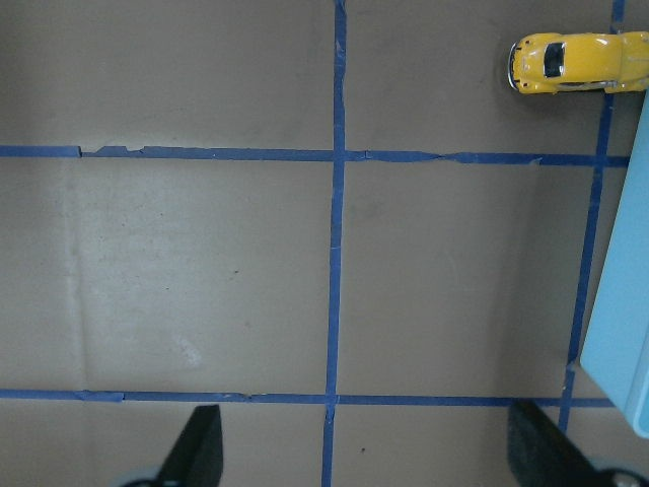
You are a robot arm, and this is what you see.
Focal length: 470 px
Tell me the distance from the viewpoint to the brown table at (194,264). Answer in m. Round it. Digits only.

0.44

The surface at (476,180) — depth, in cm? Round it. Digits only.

43

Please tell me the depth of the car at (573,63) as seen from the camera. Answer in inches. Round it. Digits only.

15

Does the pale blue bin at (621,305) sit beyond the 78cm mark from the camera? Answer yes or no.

No.

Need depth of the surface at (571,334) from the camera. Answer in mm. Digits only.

460

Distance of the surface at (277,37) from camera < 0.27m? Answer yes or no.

No.

